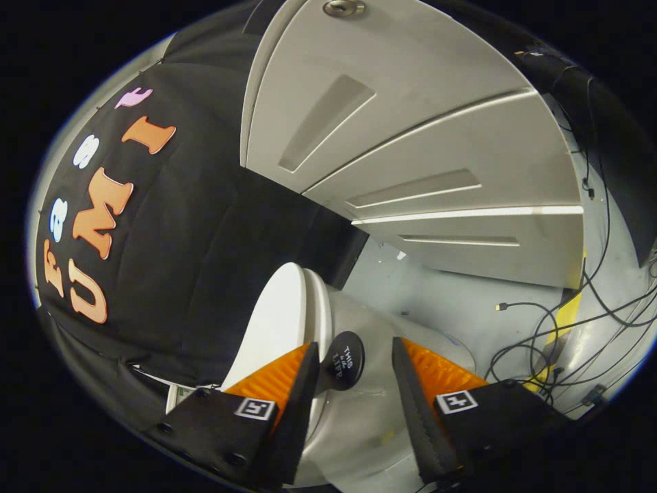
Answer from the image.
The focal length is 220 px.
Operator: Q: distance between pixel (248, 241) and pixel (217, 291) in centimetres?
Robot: 32.9
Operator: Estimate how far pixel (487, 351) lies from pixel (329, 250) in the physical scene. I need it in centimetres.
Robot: 95.8
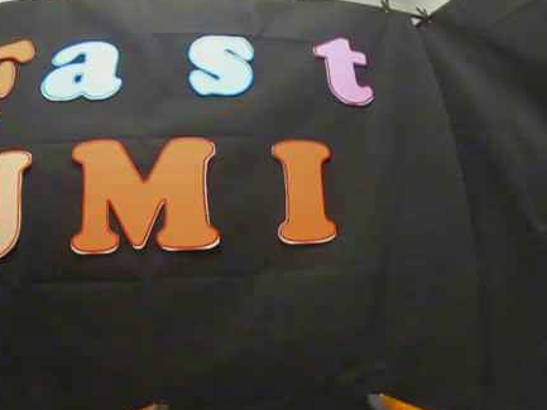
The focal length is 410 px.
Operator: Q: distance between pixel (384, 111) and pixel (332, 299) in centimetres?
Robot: 71.9
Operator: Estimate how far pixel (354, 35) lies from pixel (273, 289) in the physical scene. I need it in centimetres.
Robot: 107.9
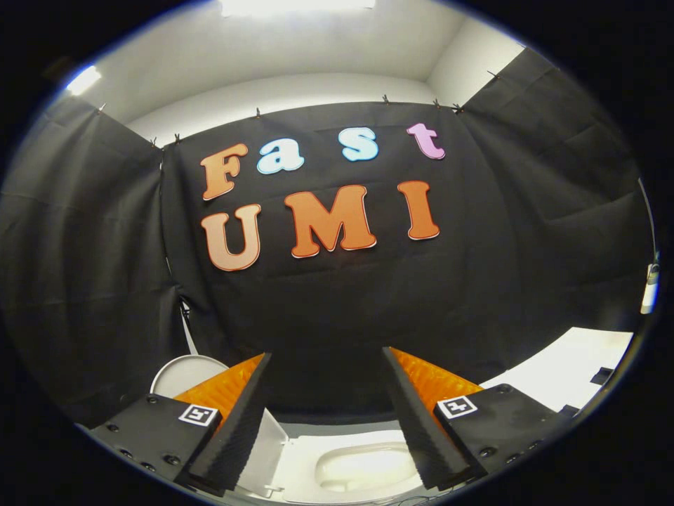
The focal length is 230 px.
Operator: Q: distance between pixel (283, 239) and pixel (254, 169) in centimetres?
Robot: 50.0
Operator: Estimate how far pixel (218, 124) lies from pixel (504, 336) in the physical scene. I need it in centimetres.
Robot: 239.4
